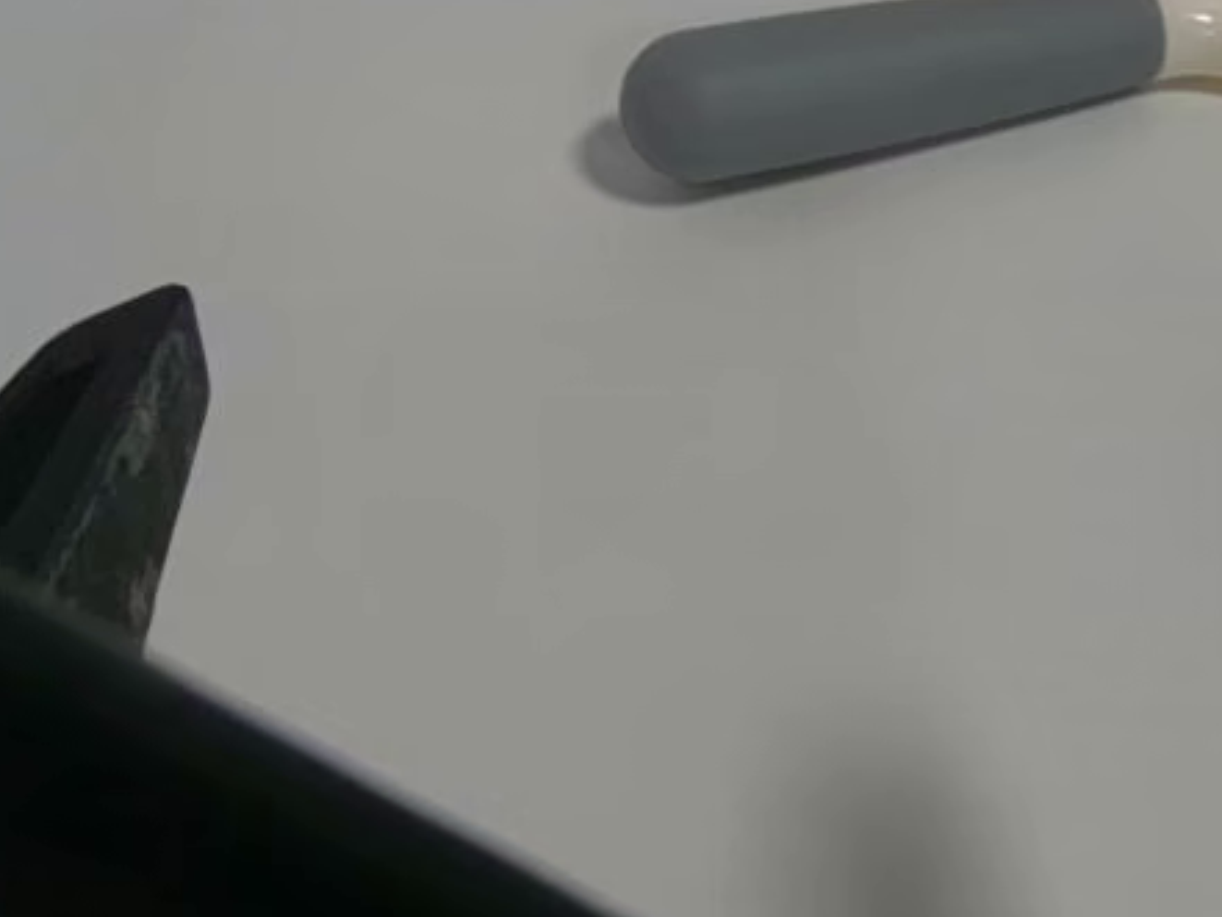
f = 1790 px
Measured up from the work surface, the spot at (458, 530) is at 0 mm.
